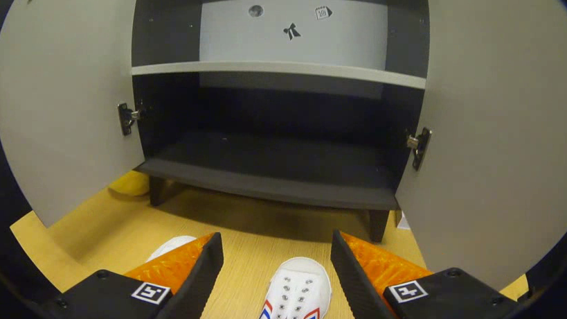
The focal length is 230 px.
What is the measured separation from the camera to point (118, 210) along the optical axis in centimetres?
35.9

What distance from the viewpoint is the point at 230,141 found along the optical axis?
1.538ft

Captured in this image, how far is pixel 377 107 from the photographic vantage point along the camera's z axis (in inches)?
19.12

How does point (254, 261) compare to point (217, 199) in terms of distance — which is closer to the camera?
point (254, 261)

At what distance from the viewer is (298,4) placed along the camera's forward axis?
15.71 inches

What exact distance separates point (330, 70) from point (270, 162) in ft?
0.722

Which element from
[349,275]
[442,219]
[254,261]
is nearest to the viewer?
[349,275]

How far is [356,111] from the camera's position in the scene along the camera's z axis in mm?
503

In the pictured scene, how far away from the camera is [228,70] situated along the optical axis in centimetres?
24.2

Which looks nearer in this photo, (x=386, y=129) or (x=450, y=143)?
(x=450, y=143)

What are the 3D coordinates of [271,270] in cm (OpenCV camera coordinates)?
(-1.8, 19.5, 30.1)

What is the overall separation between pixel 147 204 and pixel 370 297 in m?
0.461

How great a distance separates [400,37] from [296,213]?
18.05 inches

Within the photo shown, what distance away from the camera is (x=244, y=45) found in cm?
47.0

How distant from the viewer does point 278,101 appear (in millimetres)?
520

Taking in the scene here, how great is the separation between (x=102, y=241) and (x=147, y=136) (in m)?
0.250

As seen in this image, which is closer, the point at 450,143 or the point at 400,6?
the point at 450,143

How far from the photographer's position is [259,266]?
1.004 ft

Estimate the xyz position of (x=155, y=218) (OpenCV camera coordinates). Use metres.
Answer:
(-0.248, 0.136, 0.367)

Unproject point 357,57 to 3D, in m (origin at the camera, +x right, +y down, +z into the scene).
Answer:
(0.179, -0.270, 0.450)

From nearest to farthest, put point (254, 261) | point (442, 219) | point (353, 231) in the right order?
1. point (442, 219)
2. point (254, 261)
3. point (353, 231)

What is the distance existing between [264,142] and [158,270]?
407 mm

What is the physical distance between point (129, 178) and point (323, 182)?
14.88 inches
